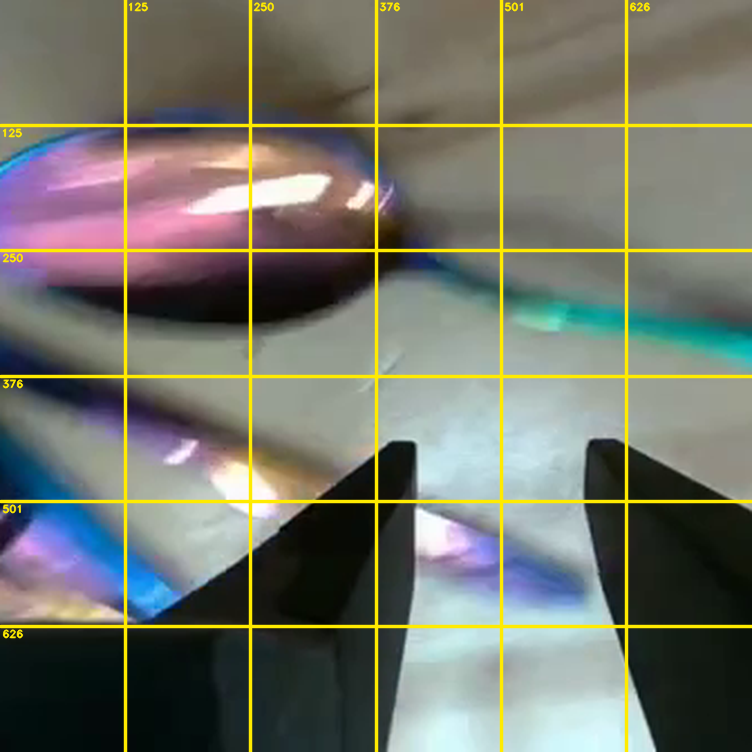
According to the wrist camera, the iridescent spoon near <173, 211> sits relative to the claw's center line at 3.5cm up.
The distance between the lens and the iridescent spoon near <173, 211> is 12.0cm.
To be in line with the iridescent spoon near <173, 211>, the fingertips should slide 5.5cm left.
